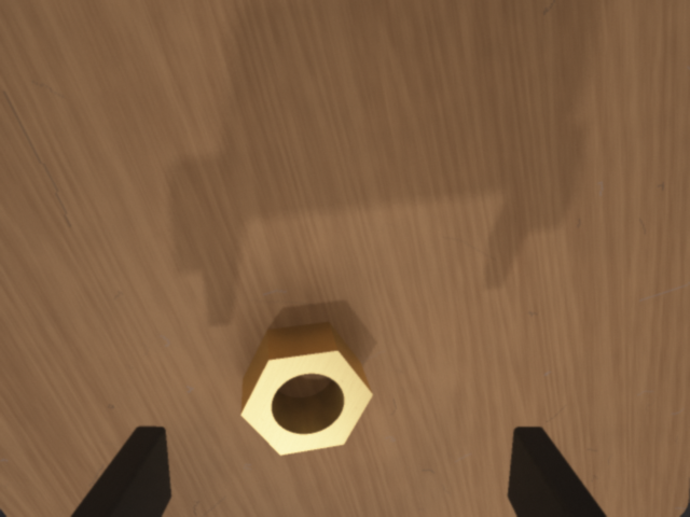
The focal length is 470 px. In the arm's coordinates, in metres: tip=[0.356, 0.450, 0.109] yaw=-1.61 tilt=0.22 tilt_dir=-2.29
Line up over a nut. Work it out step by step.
Nut: at (308, 413)
Going straight down, the gripper lands at: (313, 343)
Error right in the picture ≈ -0.003 m
Error up in the picture ≈ -0.024 m
Picture right, in the arm's axes = (cos(yaw), sin(yaw)) = (cos(-1.61), sin(-1.61)) = (-0.039, -0.999)
Picture up, in the arm's axes = (-sin(yaw), cos(yaw)) = (0.999, -0.039)
Move = error right × picture right + error up × picture up = -0.003 × (-0.039, -0.999) + (-0.024) × (0.999, -0.039) = (-0.024, 0.004) m
Target = tip + move = (0.356, 0.450) + (-0.024, 0.004) = (0.332, 0.454) m
Distance to move = √((-0.024)² + 0.004²) = 0.024 m
Lined up already (within 0.02 m)? 0.024 ≥ 0.02, so no
